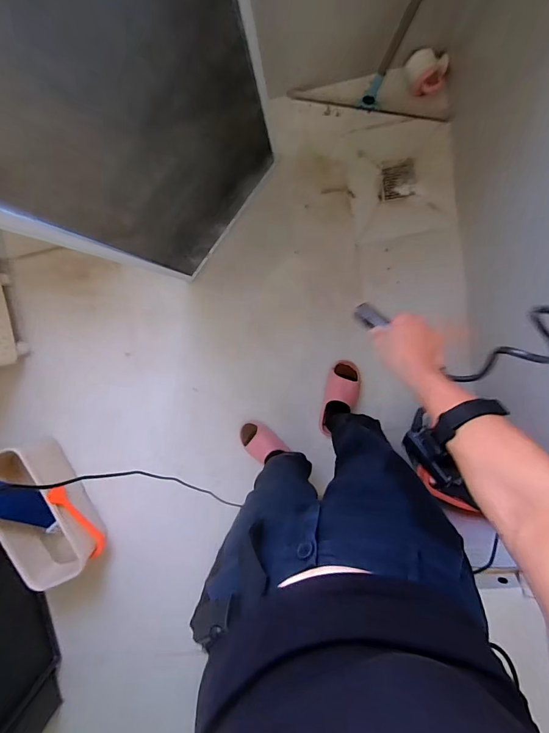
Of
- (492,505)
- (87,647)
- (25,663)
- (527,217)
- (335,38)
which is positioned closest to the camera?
(492,505)

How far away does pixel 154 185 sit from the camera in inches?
27.92

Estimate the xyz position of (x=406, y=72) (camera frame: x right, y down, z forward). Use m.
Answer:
(0.385, -0.854, 1.055)

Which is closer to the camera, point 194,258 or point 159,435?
point 194,258

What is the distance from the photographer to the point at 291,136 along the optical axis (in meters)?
1.15

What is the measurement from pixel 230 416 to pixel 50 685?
1.27 metres

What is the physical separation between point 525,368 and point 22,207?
1019mm

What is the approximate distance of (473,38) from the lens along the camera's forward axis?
0.99 m

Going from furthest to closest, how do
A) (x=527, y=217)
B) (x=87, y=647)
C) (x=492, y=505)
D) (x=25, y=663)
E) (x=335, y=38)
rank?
(x=87, y=647), (x=25, y=663), (x=335, y=38), (x=527, y=217), (x=492, y=505)

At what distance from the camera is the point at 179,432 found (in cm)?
131.7

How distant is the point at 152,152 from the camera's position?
0.63 metres

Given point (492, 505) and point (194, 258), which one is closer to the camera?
point (492, 505)

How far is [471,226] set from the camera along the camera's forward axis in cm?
110.1

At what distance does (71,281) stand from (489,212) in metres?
1.35

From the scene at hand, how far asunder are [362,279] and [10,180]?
95.4 centimetres

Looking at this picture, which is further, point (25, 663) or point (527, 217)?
point (25, 663)

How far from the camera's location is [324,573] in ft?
1.15

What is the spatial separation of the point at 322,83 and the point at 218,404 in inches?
41.97

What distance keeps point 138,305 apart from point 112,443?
50.9 centimetres

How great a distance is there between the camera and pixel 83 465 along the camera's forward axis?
4.272 ft

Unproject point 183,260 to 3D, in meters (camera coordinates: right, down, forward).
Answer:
(-0.279, -0.323, 1.107)

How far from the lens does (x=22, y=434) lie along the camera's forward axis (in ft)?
4.21

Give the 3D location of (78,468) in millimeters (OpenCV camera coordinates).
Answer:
(-706, 366, 1304)
